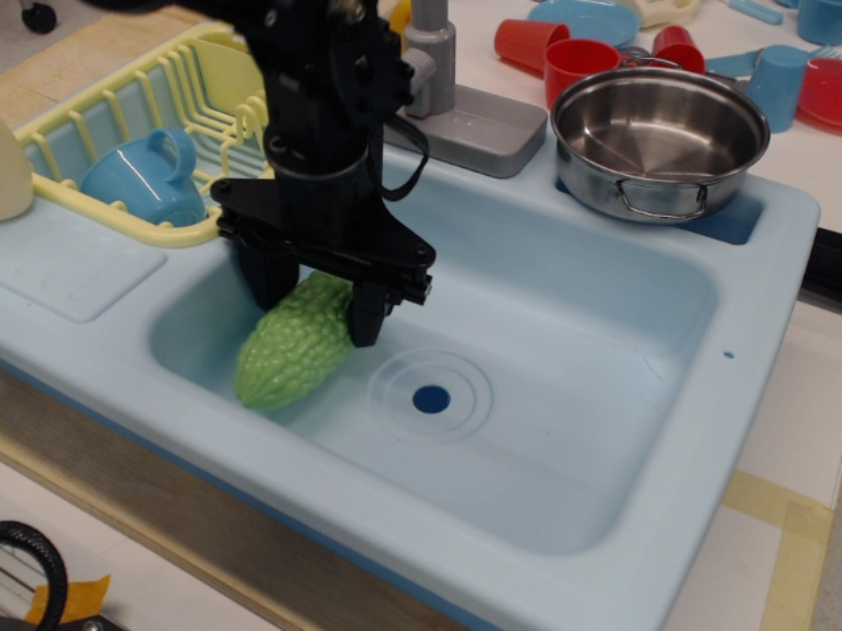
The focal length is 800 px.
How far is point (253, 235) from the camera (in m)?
0.349
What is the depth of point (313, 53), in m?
0.277
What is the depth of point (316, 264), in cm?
35.7
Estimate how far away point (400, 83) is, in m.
0.291
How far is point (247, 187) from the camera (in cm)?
34.6
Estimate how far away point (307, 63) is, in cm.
27.3
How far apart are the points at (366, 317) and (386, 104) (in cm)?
10.3
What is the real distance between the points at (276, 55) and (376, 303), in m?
0.113
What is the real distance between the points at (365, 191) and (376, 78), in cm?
7.0
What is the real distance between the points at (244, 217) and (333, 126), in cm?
8.5
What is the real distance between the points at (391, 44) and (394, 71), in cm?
1.3
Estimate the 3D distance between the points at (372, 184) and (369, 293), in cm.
4.7
